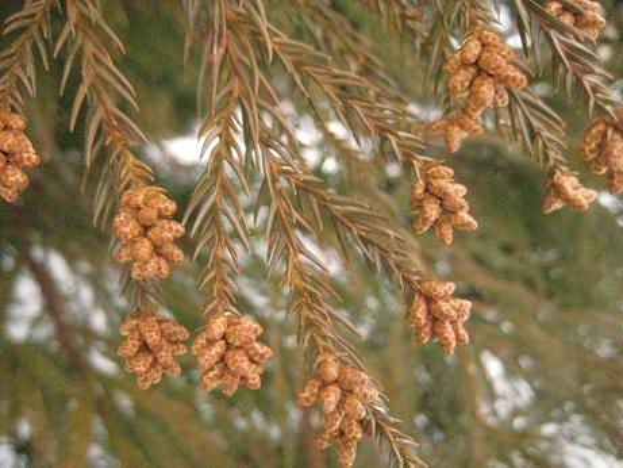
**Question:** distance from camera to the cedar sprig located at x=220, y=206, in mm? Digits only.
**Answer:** 264

